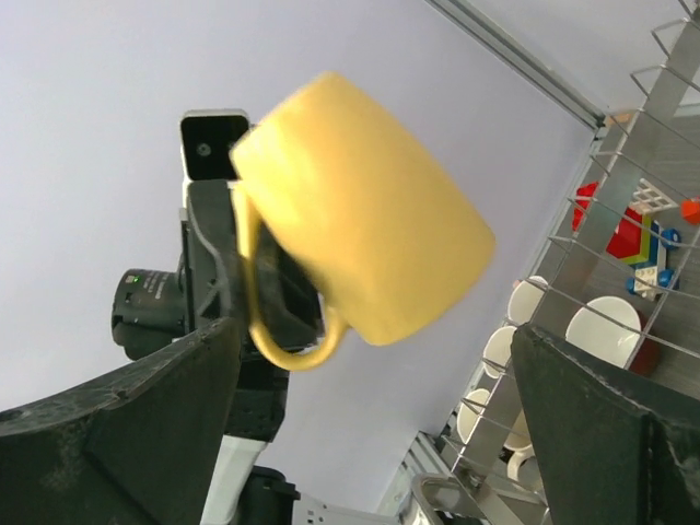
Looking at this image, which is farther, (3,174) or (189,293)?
(3,174)

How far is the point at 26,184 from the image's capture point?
704mm

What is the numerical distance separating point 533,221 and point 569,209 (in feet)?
0.300

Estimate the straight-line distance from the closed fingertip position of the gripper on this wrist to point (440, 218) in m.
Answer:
0.060

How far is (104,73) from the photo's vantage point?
699mm

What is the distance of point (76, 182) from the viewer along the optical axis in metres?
0.719

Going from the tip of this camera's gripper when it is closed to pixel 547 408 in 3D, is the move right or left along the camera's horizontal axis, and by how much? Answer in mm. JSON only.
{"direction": "right", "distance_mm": 40}

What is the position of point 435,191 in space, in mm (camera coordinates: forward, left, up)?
(188, -35, 28)

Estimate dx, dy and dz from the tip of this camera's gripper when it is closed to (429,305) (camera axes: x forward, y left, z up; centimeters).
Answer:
(4.1, -2.4, 0.2)

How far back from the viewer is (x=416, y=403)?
3.137 ft

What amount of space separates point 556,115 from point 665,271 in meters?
0.424

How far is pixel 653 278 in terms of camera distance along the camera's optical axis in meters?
0.610

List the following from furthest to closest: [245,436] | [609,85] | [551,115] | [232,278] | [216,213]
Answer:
[551,115] > [609,85] > [245,436] > [216,213] > [232,278]

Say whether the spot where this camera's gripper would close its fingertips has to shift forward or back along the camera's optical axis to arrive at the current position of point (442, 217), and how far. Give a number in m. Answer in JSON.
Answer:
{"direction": "forward", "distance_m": 0.038}

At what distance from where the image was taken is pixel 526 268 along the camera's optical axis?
94.5cm

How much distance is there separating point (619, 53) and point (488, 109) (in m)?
0.231

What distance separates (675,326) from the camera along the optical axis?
22.88 inches

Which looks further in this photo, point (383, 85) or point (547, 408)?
point (383, 85)

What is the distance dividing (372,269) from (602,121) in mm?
911

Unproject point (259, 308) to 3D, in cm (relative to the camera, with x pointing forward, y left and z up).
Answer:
(20.0, 3.7, -1.9)

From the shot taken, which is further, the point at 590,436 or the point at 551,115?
the point at 551,115

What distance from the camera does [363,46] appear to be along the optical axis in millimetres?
782

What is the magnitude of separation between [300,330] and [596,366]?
14.7 cm

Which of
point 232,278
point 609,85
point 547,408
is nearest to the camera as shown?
point 547,408

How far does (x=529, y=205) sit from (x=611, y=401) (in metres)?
0.915

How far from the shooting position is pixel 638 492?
0.233 feet

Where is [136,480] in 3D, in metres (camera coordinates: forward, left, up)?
(0.087, 0.038, -0.039)
